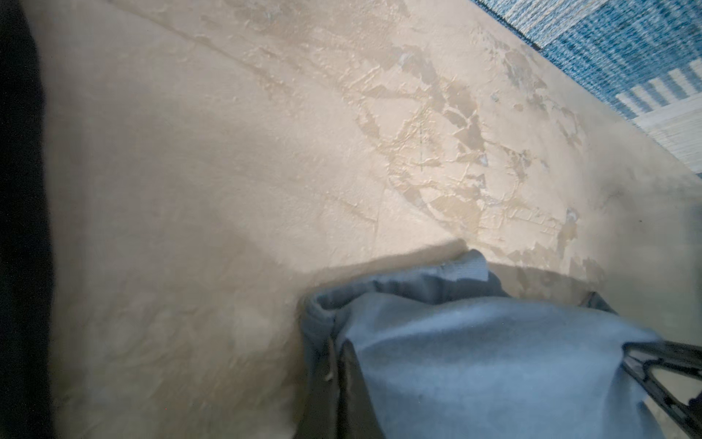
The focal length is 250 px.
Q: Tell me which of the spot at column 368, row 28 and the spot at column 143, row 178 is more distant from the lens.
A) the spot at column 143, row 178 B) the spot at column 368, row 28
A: B)
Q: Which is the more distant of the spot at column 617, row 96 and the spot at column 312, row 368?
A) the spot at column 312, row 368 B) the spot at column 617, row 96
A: B)
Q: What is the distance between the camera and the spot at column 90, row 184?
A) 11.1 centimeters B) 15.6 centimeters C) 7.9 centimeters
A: C)
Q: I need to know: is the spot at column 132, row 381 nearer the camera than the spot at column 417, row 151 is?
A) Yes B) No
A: A)
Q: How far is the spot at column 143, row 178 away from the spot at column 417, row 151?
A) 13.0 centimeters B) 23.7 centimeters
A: A)
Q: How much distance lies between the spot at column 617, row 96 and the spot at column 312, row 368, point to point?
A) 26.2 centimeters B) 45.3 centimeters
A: B)
